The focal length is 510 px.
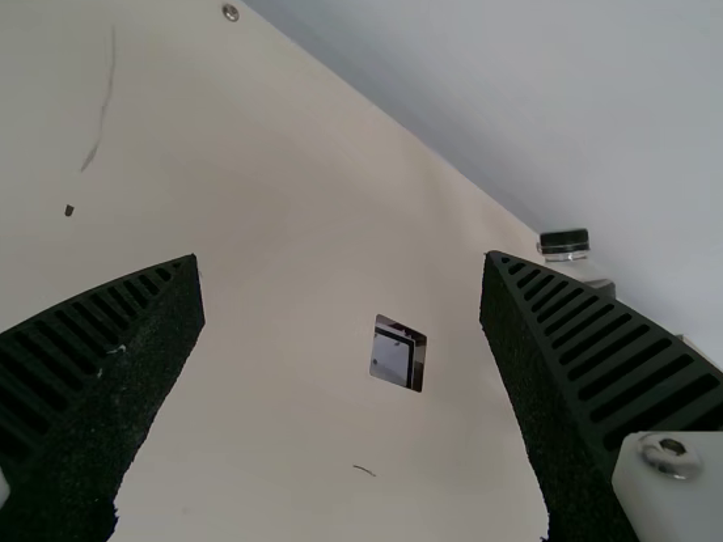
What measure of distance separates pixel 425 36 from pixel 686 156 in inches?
12.48

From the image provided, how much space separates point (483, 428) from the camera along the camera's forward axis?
1.592 feet

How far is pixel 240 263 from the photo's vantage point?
1.156ft

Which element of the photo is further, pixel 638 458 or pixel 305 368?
pixel 305 368

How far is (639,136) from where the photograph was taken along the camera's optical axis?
53.2 cm

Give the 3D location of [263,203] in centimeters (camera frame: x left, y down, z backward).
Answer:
(7.2, -5.0, -37.9)

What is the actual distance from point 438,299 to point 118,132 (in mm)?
304

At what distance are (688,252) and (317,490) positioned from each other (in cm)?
59.0

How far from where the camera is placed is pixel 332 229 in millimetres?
418

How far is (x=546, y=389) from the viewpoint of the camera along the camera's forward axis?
0.088 m

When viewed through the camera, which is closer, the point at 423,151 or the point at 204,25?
the point at 204,25

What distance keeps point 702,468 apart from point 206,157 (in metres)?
0.344

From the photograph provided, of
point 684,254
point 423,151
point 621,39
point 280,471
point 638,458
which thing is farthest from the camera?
point 684,254

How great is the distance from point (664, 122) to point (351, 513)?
1.569 feet

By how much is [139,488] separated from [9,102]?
0.724 ft

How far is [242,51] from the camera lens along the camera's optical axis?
40.1 cm

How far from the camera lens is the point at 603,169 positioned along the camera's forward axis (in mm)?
582

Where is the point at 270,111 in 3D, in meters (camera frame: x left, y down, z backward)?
(0.072, -0.126, -0.404)

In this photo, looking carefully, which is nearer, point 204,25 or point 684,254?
point 204,25

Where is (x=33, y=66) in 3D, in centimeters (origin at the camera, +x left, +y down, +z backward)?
(18.7, -11.7, -29.2)

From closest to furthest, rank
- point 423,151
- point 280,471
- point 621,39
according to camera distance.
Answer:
point 280,471 → point 621,39 → point 423,151

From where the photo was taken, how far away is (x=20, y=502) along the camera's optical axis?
6.7cm

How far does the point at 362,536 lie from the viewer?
14.23 inches
